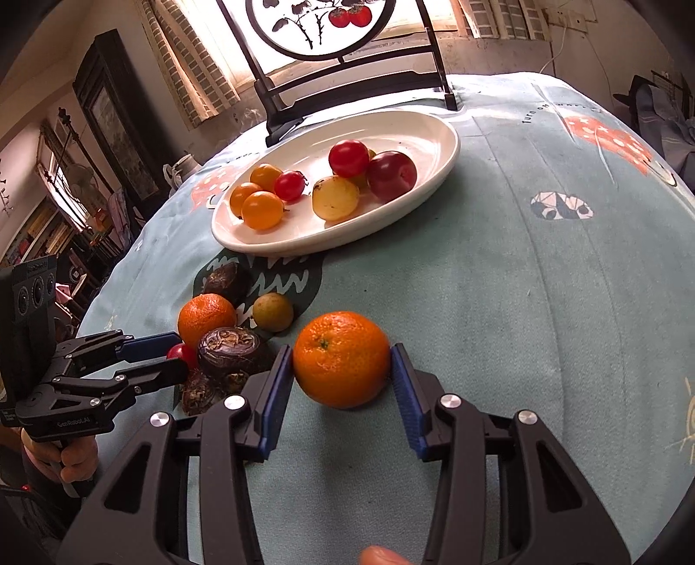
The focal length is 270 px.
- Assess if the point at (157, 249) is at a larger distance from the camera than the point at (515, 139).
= yes
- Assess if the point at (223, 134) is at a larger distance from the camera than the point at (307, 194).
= yes
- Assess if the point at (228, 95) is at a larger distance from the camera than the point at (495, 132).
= yes
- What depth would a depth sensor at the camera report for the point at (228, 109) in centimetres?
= 105.7
